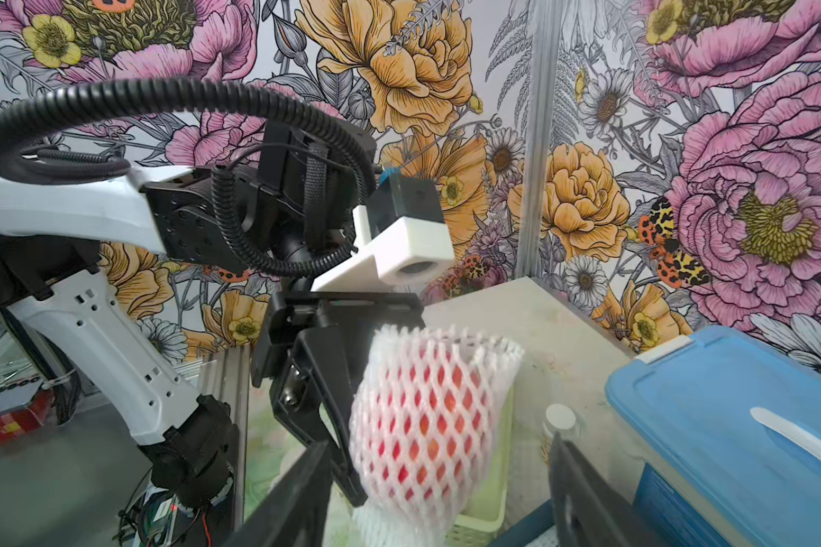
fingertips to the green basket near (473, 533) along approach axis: 6.3 in
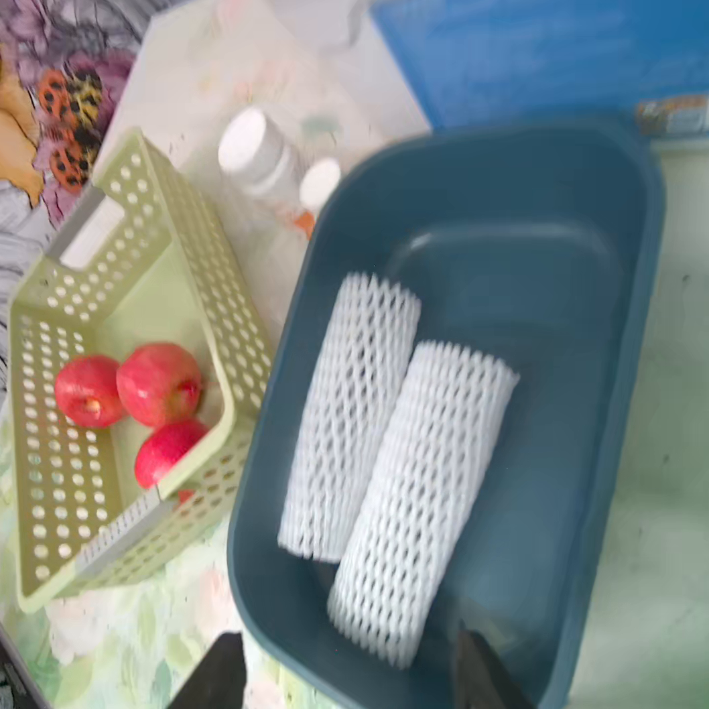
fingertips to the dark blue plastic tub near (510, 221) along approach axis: 8.2 in
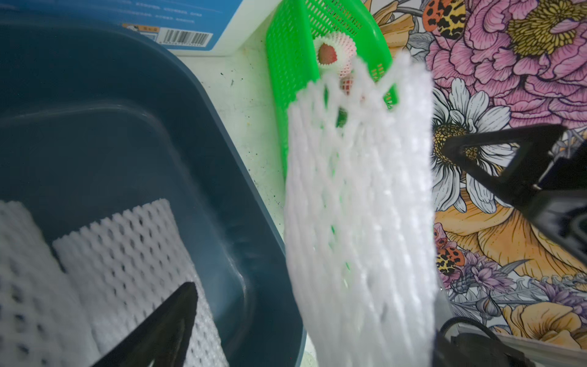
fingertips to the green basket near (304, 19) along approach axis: 7.3 in
